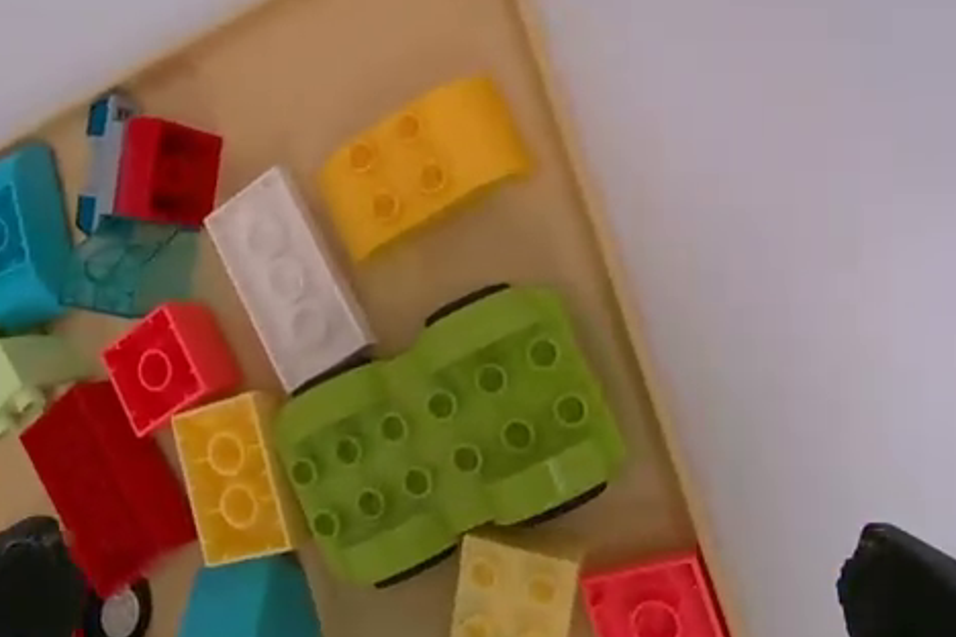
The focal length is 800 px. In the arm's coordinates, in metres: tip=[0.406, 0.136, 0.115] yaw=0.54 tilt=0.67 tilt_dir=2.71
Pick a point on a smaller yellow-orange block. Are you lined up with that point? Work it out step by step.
Smaller yellow-orange block: at (235, 480)
Spot straight below the gripper: (657, 442)
Gap right in the picture: about -0.122 m
Gap up in the picture: about -0.014 m
Picture right, in the arm's axes = (cos(yaw), sin(yaw)) = (cos(0.54), sin(0.54)) = (0.858, 0.514)
Picture up, in the arm's axes = (-sin(yaw), cos(yaw)) = (-0.514, 0.858)
Move = gap right * picture right + gap up * picture up = -0.122 * (0.858, 0.514) + (-0.014) * (-0.514, 0.858) = (-0.097, -0.075) m
New position = tip + move = (0.406, 0.136) + (-0.097, -0.075) = (0.309, 0.061) m
Length of the move = sqrt((-0.097)^2 + (-0.075)^2) = 0.123 m
Lined up (within 0.02 m)? 0.123 >= 0.02, so no
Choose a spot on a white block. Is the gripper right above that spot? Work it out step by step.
White block: at (289, 276)
Spot straight below the gripper: (657, 442)
Gap right in the picture: about -0.108 m
Gap up in the picture: about 0.048 m
Picture right, in the arm's axes = (cos(yaw), sin(yaw)) = (cos(0.54), sin(0.54)) = (0.858, 0.514)
Picture up, in the arm's axes = (-sin(yaw), cos(yaw)) = (-0.514, 0.858)
Move = gap right * picture right + gap up * picture up = -0.108 * (0.858, 0.514) + 0.048 * (-0.514, 0.858) = (-0.117, -0.014) m
New position = tip + move = (0.406, 0.136) + (-0.117, -0.014) = (0.289, 0.122) m
Length of the move = sqrt((-0.117)^2 + (-0.014)^2) = 0.118 m
Lined up (within 0.02 m)? 0.118 >= 0.02, so no
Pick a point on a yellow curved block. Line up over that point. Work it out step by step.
Yellow curved block: at (419, 166)
Spot straight below the gripper: (657, 442)
Gap right in the picture: about -0.059 m
Gap up in the picture: about 0.076 m
Picture right, in the arm's axes = (cos(yaw), sin(yaw)) = (cos(0.54), sin(0.54)) = (0.858, 0.514)
Picture up, in the arm's axes = (-sin(yaw), cos(yaw)) = (-0.514, 0.858)
Move = gap right * picture right + gap up * picture up = -0.059 * (0.858, 0.514) + 0.076 * (-0.514, 0.858) = (-0.090, 0.035) m
New position = tip + move = (0.406, 0.136) + (-0.090, 0.035) = (0.316, 0.171) m
Length of the move = sqrt((-0.090)^2 + 0.035^2) = 0.097 m
Lined up before moving (within 0.02 m)? 0.097 >= 0.02, so no
